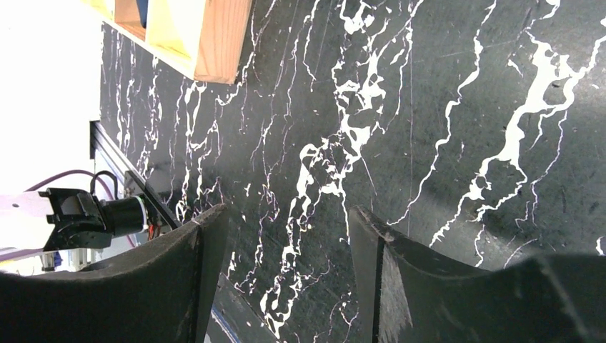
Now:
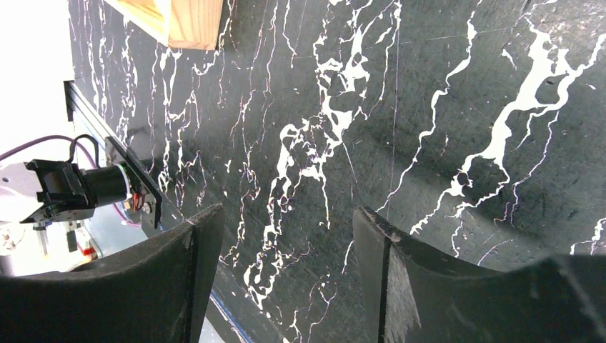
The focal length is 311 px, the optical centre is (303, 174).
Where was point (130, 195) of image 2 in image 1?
[146, 226]
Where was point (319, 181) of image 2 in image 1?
[338, 197]
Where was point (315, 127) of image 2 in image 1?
[334, 145]
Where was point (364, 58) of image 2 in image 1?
[379, 78]
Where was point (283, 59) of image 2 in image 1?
[303, 85]
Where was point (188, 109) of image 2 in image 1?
[209, 138]
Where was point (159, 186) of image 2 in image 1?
[176, 215]
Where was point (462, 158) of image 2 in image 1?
[478, 162]
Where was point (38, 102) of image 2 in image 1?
[65, 140]
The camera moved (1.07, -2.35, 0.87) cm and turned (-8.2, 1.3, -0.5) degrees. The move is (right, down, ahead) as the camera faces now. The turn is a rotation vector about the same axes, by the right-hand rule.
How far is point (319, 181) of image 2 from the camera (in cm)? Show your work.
Same point in image 1: (338, 197)
Lens distortion: small
With the camera's turn undone = (338, 197) rotated by (8.2, -1.3, 0.5) degrees = (331, 153)
Disparity in y = 153 − 181 = -28 px
Pixels from centre = 153 − 174 = -21 px
Depth = (focal length × move down − pixels from centre × move ahead) / disparity = (311 × (-2.35) − (-21) × 0.87) / (-28) = (-730.85 − (-18.27)) / (-28) = -712.58 / (-28) = 25.4 cm
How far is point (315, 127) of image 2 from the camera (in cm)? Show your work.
Same point in image 1: (334, 145)
Lens distortion: small
With the camera's turn undone = (334, 145) rotated by (8.2, -1.3, 0.5) degrees = (328, 100)
Disparity in y = 100 − 127 = -27 px
Pixels from centre = 100 − 174 = -74 px
Depth = (focal length × move down − pixels from centre × move ahead) / disparity = (311 × (-2.35) − (-74) × 0.87) / (-27) = (-730.85 − (-64.38)) / (-27) = -666.47 / (-27) = 24.7 cm
